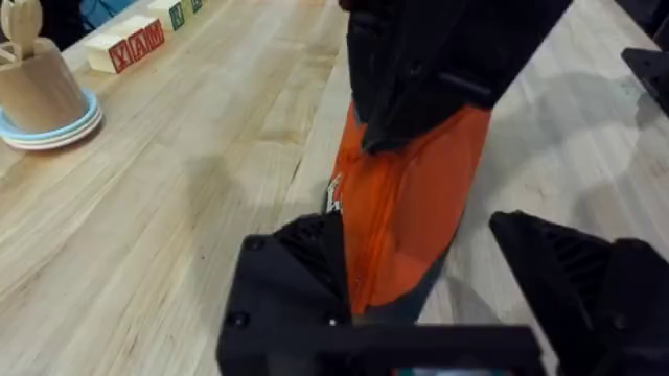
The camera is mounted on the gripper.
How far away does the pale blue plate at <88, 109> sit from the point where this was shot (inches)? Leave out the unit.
13.4
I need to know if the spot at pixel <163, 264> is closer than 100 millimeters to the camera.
no
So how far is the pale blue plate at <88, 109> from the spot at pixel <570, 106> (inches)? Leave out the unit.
19.4
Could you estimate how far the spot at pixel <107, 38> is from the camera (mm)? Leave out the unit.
414
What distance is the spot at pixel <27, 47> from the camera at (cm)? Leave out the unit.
28.2
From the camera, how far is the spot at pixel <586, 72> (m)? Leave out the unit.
0.486
